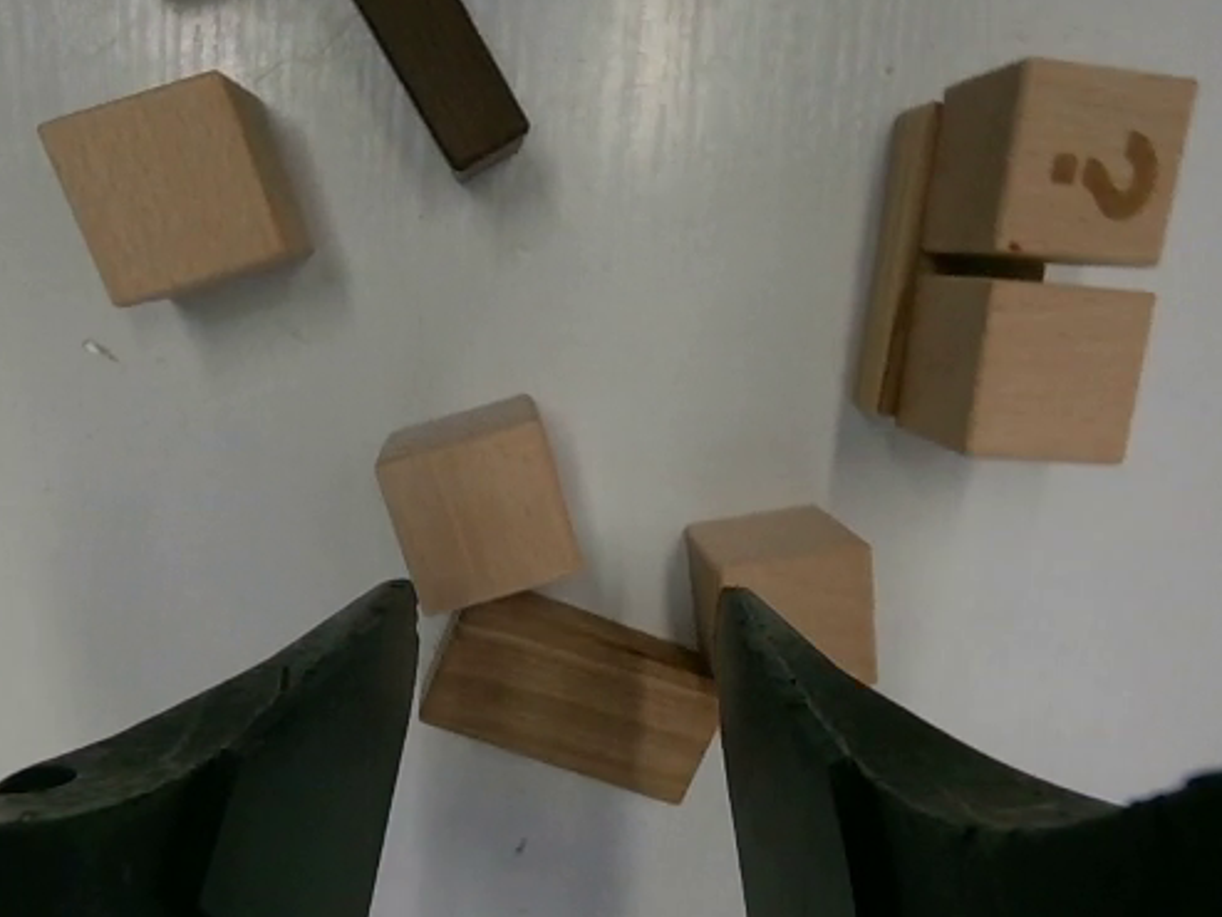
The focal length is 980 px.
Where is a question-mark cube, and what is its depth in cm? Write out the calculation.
Pixel: (1069, 130)
Edges: (936, 153), (1178, 171)
Span in the image = sqrt((1178 - 936)^2 + (171 - 153)^2) = 243 px
Physical span: about 3.9 cm
Depth = focal length * physical span / span in the image = 980 * 3.9 / 243 = 15.7 cm
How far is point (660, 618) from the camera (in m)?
0.211
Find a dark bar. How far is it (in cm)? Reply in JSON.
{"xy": [410, 18], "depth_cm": 15.2}
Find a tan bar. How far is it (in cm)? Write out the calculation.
Pixel: (573, 702)
Edges: (550, 765), (599, 619)
Span in the image = sqrt((599 - 550)^2 + (765 - 619)^2) = 154 px
Physical span: about 3.2 cm
Depth = focal length * physical span / span in the image = 980 * 3.2 / 154 = 20.4 cm
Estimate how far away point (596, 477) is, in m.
0.202
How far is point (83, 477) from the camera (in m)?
0.190
